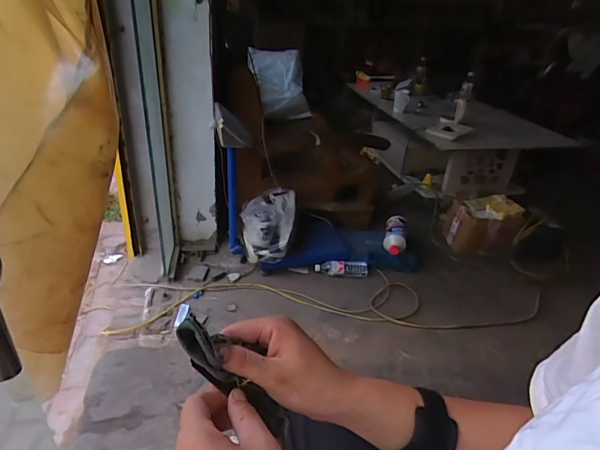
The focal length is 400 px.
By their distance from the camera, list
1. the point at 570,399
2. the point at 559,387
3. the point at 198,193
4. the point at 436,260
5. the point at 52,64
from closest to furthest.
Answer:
the point at 570,399 < the point at 559,387 < the point at 52,64 < the point at 198,193 < the point at 436,260

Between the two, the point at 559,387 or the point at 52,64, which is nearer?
the point at 559,387

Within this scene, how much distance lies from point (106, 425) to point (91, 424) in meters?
0.045

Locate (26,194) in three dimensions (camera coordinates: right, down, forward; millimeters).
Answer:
(-510, -57, 712)

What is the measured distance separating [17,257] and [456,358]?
139.6 centimetres

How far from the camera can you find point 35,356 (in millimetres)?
899

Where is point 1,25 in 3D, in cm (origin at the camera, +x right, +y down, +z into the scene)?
(-46.9, -31.3, 59.7)

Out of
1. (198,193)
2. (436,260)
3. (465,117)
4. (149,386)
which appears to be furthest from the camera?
(465,117)

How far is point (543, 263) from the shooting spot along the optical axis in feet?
6.585

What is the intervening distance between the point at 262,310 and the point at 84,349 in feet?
2.390

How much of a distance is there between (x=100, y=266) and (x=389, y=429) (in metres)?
2.011

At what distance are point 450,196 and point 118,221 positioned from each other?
1.992 meters

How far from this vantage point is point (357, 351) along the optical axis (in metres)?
1.474

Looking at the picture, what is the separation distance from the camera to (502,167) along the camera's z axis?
2.530 m

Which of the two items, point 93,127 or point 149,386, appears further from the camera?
point 149,386

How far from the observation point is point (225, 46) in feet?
6.576

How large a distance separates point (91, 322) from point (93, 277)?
0.329 meters

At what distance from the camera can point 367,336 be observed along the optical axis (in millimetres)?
1553

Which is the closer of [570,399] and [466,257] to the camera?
[570,399]

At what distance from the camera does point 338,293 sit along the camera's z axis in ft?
5.688

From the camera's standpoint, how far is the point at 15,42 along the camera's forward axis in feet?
2.020

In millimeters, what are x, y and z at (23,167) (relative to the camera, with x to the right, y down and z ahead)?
(-498, -103, 688)

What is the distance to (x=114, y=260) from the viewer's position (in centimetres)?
205.3
